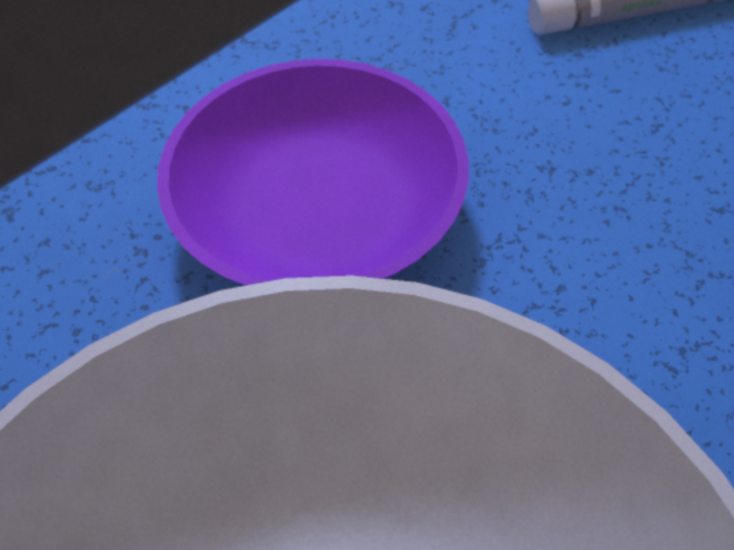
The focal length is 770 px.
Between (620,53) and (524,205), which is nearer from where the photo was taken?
(524,205)

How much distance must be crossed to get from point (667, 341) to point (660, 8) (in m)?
0.127

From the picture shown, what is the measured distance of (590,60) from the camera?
0.251 metres

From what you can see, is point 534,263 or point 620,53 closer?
point 534,263

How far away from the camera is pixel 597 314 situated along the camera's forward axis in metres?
0.198

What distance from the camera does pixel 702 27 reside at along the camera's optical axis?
0.852 ft

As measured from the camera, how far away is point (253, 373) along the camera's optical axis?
0.163 m

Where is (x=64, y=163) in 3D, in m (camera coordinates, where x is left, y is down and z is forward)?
(0.090, -0.033, 0.230)

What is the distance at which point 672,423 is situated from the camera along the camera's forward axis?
0.136m

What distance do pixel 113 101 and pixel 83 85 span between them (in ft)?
0.231

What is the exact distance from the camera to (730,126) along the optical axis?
234mm

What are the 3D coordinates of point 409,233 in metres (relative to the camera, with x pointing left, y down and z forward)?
(-0.011, -0.011, 0.205)

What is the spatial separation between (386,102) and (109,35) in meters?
1.346

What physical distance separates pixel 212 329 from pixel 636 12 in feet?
0.611

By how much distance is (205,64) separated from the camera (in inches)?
9.98

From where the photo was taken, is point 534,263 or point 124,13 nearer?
point 534,263

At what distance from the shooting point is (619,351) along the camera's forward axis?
19.1cm
